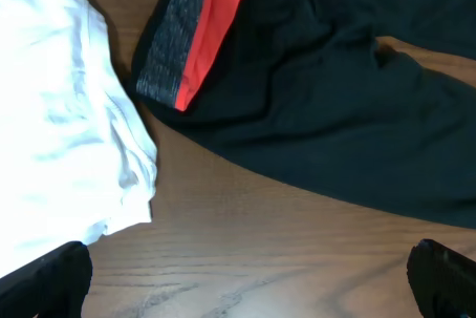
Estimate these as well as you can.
- Horizontal direction for moving the waistband seen at column 191, row 33 to the white garment seen at column 19, row 118? (left/right)
- Left.
- Toward the waistband seen at column 191, row 33, does the white garment seen at column 19, row 118 need to move up or down in the image?
- Up.
